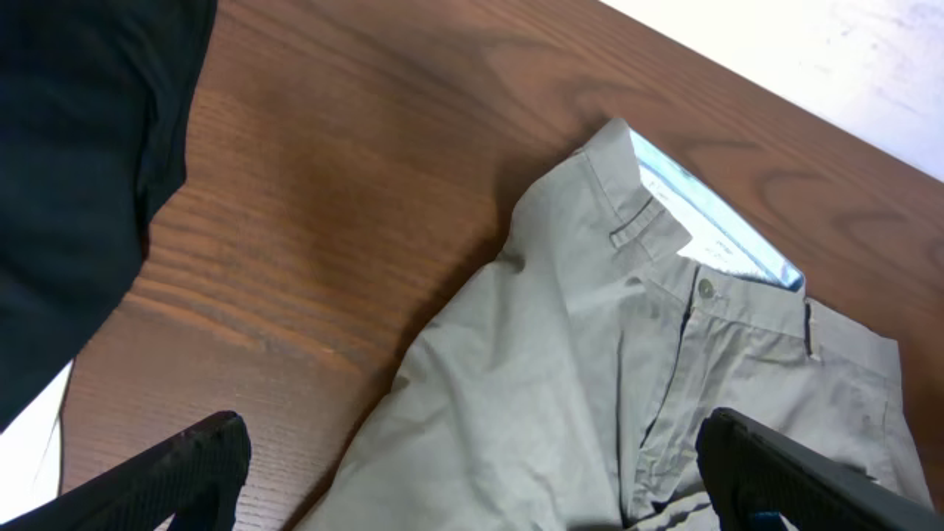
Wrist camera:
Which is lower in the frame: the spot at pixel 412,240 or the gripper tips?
the gripper tips

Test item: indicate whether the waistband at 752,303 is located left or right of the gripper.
right

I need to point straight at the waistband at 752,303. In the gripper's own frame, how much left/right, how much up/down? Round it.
right: 22 cm, then down: 12 cm

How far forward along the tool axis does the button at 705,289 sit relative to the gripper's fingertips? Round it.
around 26 cm

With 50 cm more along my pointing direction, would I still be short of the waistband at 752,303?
no

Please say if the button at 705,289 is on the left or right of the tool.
right

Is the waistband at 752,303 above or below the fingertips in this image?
above

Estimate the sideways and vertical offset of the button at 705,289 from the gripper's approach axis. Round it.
right: 18 cm, then down: 11 cm

